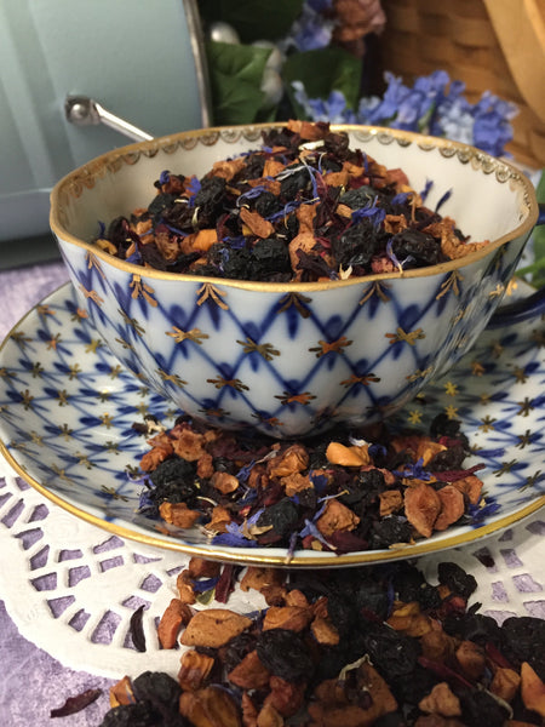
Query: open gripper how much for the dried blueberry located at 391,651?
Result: 0.011 meters
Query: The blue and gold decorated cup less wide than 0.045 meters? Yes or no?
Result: no
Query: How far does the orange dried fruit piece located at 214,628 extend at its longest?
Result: 0.013 meters
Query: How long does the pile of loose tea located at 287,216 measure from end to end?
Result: 0.080 meters
